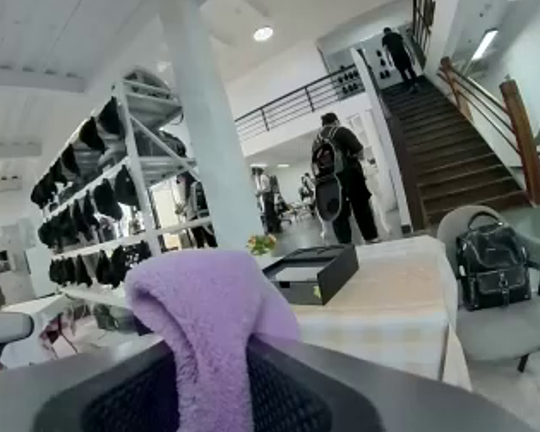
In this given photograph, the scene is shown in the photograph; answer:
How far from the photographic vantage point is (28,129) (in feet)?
8.306

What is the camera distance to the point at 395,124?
2.757 metres

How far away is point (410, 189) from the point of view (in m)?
2.812

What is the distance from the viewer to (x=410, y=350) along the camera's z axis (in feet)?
1.419

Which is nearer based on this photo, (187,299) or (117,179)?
(187,299)

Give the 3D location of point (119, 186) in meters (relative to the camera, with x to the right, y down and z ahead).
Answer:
(-0.747, -0.150, 1.142)

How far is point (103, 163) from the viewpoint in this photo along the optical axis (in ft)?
5.058

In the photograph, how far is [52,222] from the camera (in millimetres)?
1754

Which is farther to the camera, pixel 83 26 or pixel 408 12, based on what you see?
pixel 408 12

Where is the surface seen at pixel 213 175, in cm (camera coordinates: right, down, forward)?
(-33.8, -24.6, 152.8)

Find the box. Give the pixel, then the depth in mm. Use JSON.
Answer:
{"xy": [312, 276], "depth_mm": 632}

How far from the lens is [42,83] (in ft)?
5.729

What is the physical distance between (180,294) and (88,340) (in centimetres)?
267.9

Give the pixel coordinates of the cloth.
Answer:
[199,294]

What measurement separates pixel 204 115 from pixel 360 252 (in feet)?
3.833

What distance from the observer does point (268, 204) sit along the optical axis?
5107mm

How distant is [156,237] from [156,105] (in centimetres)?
92.6

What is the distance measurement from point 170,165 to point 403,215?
8.531 ft

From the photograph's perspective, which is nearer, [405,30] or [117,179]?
[117,179]
